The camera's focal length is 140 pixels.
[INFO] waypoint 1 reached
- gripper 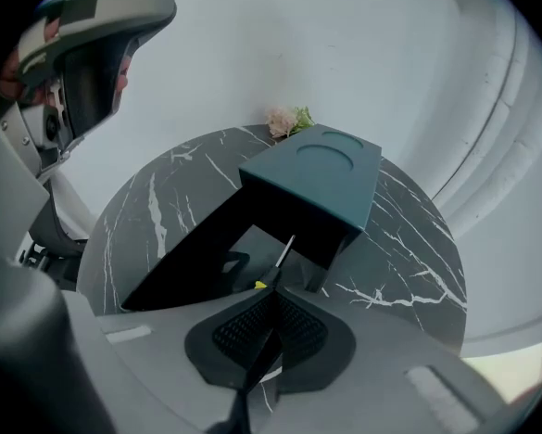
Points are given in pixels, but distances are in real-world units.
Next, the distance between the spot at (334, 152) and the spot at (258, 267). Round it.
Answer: 19 cm
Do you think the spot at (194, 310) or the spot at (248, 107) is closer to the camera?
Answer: the spot at (194, 310)
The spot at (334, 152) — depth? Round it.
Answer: 18 cm
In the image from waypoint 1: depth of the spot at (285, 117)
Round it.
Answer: 32 cm
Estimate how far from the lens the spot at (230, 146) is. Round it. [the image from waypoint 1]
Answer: 34 cm
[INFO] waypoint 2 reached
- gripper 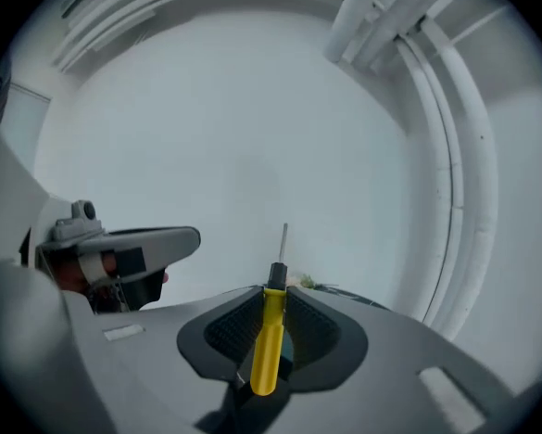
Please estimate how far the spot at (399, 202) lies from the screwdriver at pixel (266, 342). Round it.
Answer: 88 cm
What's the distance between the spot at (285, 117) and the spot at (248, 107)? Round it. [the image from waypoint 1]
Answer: 17 cm
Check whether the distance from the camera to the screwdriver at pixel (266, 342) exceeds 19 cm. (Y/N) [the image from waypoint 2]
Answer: N
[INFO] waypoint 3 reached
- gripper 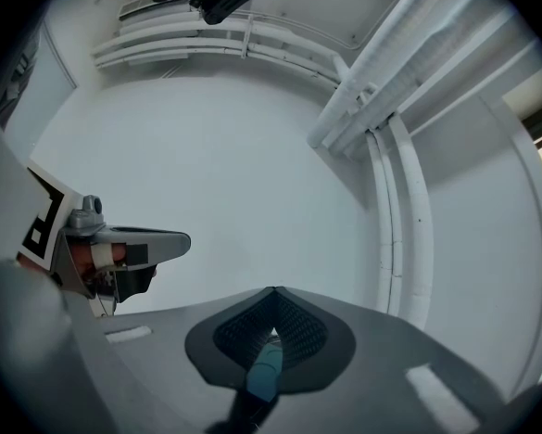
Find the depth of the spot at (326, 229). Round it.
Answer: 81 cm
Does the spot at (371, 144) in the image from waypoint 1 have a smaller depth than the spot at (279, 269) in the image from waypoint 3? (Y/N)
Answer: Y
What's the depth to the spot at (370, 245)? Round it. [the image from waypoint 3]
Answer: 82 cm
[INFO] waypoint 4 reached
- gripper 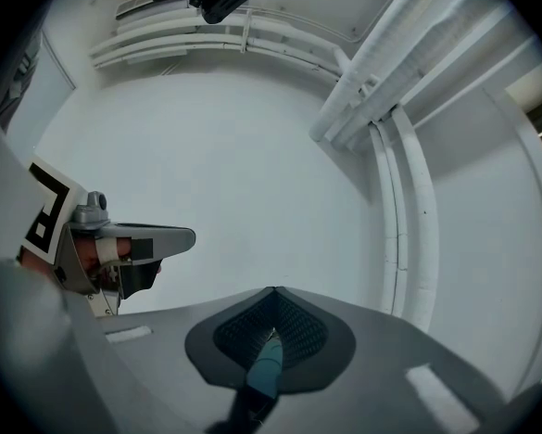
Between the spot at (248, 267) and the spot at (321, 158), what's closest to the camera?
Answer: the spot at (248, 267)
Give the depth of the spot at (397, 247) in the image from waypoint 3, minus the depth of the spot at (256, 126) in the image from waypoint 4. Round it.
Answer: -38 cm
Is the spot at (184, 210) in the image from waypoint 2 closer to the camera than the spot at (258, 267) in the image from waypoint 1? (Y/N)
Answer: N
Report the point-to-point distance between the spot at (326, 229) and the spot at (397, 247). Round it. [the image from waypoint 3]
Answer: 41 cm
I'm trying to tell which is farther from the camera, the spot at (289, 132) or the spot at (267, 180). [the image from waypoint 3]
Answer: the spot at (289, 132)
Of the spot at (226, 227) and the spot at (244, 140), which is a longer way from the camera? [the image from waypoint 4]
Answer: the spot at (244, 140)
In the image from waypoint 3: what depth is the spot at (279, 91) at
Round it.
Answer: 105 cm
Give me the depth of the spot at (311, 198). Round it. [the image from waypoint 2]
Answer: 59 cm
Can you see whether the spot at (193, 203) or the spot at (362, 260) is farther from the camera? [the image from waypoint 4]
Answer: the spot at (362, 260)
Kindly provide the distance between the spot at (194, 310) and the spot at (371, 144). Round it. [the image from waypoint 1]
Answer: 34 cm
